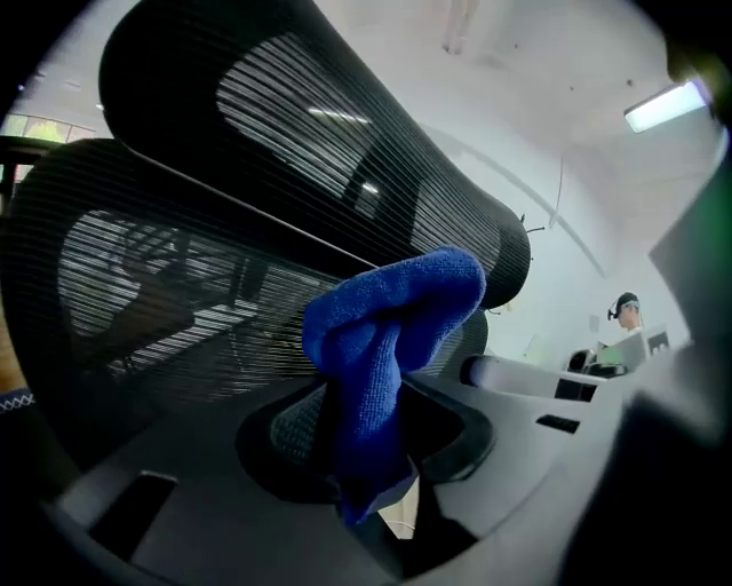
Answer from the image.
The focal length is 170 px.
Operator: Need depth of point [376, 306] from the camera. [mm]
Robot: About 82 mm.
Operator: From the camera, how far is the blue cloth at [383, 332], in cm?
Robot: About 8.4 cm.
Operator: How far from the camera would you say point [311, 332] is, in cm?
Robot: About 8.3 cm.
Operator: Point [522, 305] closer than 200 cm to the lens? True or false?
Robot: True.
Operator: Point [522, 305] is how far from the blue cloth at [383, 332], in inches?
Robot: About 70.2 in.
